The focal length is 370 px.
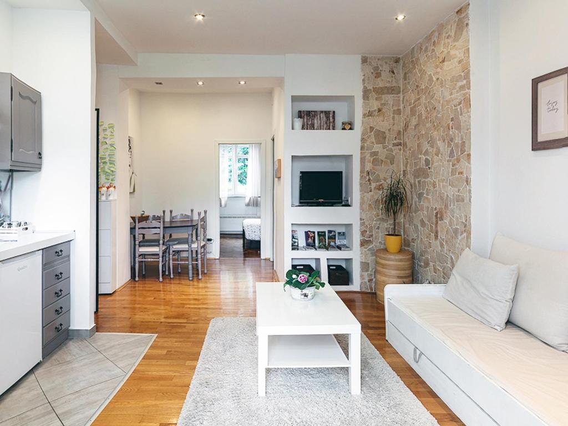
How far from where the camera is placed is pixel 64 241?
3031mm

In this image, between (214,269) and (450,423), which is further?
(214,269)

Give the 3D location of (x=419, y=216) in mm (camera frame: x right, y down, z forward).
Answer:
(1517, 40, 4184)

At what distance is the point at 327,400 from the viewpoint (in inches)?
87.4

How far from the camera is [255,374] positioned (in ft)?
8.39

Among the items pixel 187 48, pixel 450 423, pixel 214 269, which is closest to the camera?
pixel 450 423

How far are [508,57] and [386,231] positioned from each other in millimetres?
2308

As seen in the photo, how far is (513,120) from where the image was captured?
9.67ft

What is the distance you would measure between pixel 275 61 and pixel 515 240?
10.8ft

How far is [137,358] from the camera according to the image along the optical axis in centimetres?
283

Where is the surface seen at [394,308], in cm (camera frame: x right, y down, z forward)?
(88, 76, 298)

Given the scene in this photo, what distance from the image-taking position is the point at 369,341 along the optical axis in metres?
3.12

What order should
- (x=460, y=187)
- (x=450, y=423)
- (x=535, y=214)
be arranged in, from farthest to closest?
(x=460, y=187) > (x=535, y=214) > (x=450, y=423)

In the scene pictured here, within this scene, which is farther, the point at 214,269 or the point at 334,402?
the point at 214,269

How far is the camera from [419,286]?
312cm

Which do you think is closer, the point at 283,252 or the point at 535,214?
the point at 535,214

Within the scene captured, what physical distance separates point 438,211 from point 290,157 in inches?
72.8

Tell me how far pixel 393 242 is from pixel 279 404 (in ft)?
8.27

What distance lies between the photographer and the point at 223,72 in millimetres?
4613

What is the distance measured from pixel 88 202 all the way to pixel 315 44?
115 inches

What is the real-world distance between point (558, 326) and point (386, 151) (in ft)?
9.68

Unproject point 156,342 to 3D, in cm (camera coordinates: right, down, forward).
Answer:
(-107, 108, 313)

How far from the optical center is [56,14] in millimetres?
3178
